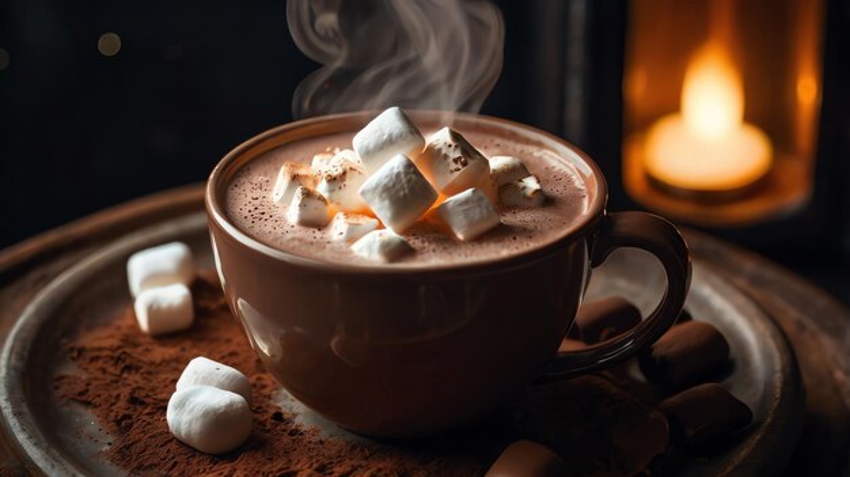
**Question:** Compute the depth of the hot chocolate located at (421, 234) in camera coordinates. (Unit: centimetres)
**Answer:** Approx. 42.8 cm

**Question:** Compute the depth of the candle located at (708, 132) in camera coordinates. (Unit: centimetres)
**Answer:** Approx. 74.8 cm

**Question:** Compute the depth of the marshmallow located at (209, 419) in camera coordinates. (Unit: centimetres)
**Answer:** Approx. 43.2 cm

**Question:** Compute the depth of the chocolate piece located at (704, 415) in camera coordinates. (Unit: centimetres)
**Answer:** Approx. 44.1 cm

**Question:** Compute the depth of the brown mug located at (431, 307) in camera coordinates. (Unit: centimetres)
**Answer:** Approx. 40.9 cm

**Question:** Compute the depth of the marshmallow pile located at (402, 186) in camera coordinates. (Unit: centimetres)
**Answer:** Approx. 42.3 cm

